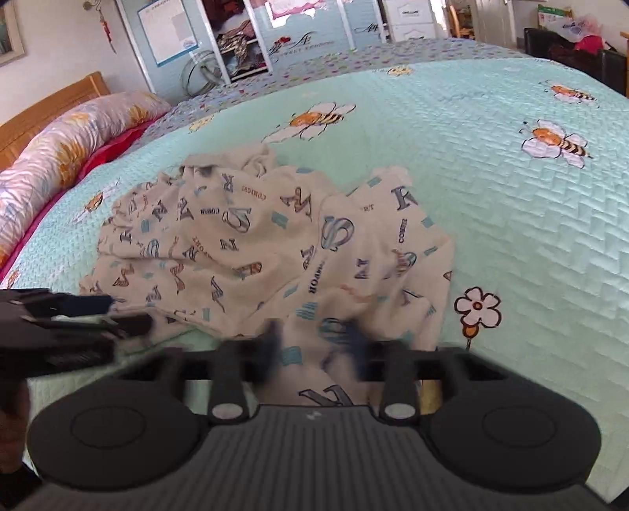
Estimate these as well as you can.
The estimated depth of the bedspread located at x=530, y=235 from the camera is 6.9 inches.
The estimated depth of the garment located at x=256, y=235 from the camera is 7.4 inches.
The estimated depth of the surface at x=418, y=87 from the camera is 19.2 inches.
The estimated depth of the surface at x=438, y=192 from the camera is 9.3 inches.
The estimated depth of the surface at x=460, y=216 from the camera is 8.3 inches.
